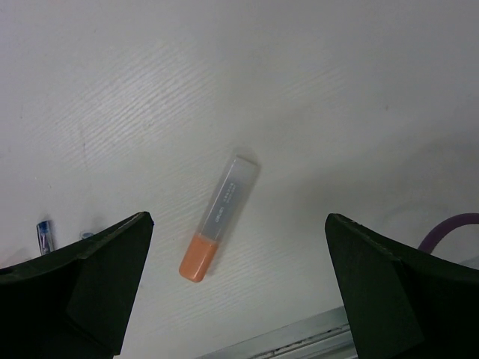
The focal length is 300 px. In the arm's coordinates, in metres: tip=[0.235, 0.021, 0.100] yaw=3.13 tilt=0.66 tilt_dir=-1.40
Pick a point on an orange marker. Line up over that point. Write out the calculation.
Orange marker: at (236, 179)
Where the gripper would land: (256, 178)
Error right in the picture ≈ -0.016 m
Error up in the picture ≈ -0.002 m
Picture right, in the arm's axes = (cos(yaw), sin(yaw)) = (cos(3.13), sin(3.13)) = (-1.000, 0.012)
Picture up, in the arm's axes = (-sin(yaw), cos(yaw)) = (-0.012, -1.000)
Move = error right × picture right + error up × picture up = -0.016 × (-1.000, 0.012) + (-0.002) × (-0.012, -1.000) = (0.016, 0.002) m
New position = tip + move = (0.235, 0.021) + (0.016, 0.002) = (0.251, 0.023) m
Length of the move = √(0.016² + 0.002²) = 0.016 m
Lined up before the move (within 0.02 m)? 0.016 < 0.02, so yes
